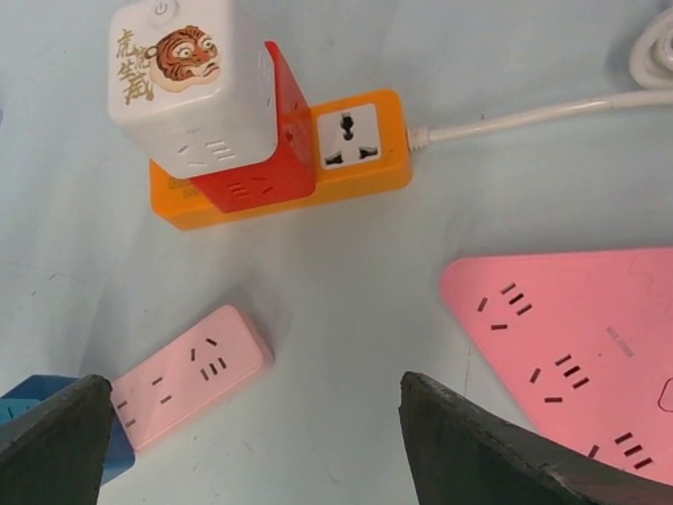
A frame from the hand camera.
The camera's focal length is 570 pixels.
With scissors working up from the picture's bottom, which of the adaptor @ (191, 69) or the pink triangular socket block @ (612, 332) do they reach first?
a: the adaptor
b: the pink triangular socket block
b
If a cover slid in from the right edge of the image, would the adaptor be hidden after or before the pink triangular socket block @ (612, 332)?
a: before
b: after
b
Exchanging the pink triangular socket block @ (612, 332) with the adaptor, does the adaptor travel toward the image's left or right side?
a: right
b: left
a
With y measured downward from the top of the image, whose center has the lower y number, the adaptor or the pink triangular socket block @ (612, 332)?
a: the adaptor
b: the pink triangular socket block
a
